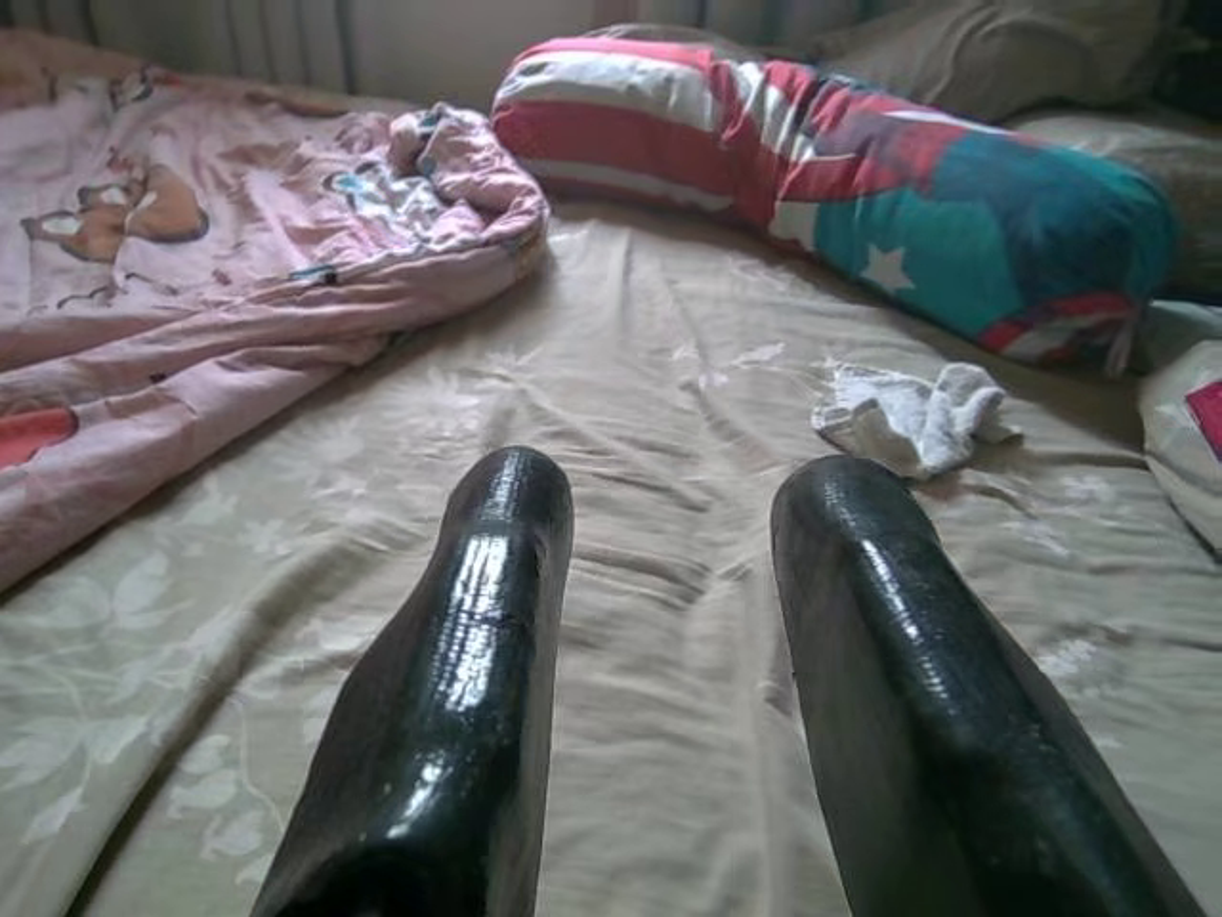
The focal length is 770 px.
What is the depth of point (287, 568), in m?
0.448
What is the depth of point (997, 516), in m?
0.584
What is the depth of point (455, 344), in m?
0.697
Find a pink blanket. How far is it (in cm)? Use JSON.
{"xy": [218, 247], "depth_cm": 76.2}
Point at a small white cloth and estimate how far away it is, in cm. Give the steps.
Position in the image: (919, 428)
Endpoints: (812, 424), (1001, 421)
Span in pixels = sqrt((1001 - 812)**2 + (424 - 421)**2) = 189 px
Real span ~ 16.7 cm
Distance from the camera = focal length * real span / span in pixels = 770 * 16.7 / 189 = 68.0 cm
